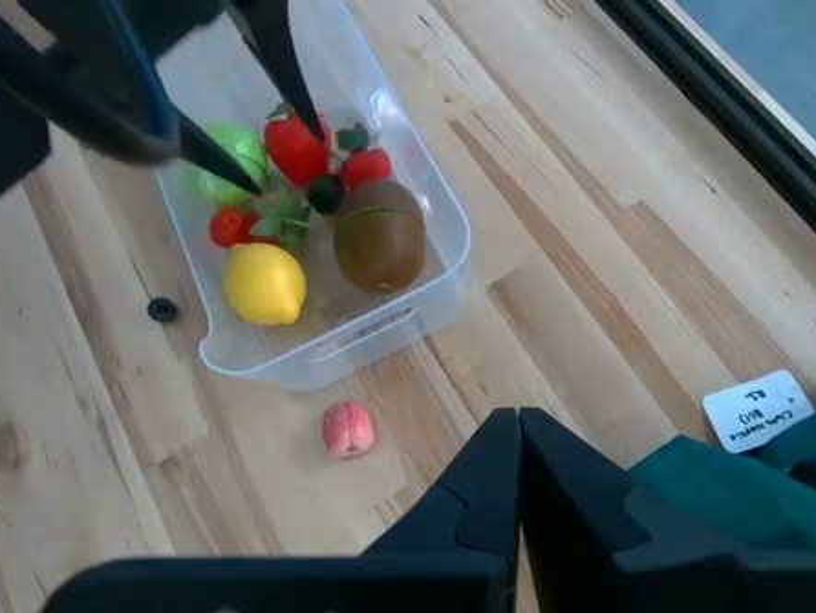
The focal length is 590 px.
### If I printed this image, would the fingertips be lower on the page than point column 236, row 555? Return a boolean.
false

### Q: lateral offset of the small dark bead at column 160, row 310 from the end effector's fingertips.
left: 0.203 m

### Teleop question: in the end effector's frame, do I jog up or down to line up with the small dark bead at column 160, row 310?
down

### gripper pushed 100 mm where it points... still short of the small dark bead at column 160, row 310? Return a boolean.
true

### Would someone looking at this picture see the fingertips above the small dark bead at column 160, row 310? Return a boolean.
false

